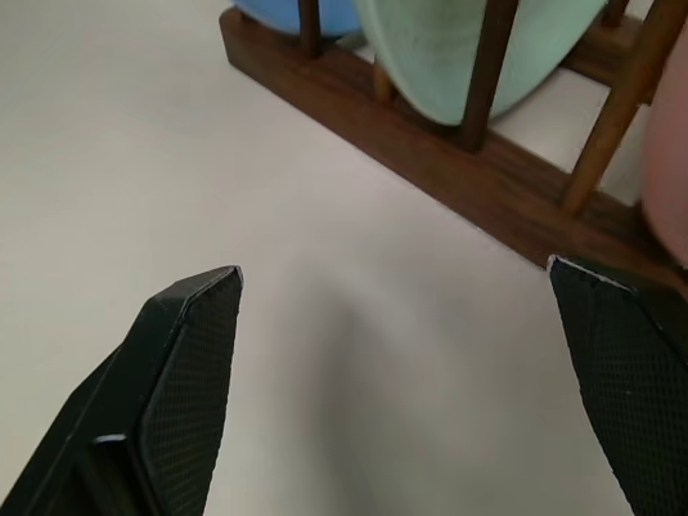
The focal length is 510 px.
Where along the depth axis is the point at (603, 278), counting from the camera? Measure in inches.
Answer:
around 3.2 inches
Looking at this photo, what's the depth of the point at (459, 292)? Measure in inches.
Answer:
around 6.2 inches
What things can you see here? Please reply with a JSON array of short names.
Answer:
["wooden rack", "mint green plate", "blue dish", "pink dish", "black gripper jaws", "pale surface"]
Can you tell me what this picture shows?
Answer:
A close-up from a gripper's camera shows two black jaws over a pale surface, with a brown wooden rack holding blue, mint green and pink dishes at the top right.
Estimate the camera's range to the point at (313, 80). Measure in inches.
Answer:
around 7.7 inches
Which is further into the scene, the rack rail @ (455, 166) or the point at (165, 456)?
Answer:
the rack rail @ (455, 166)
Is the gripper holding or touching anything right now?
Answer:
The gripper is open and isn't holding anything between its jaws.
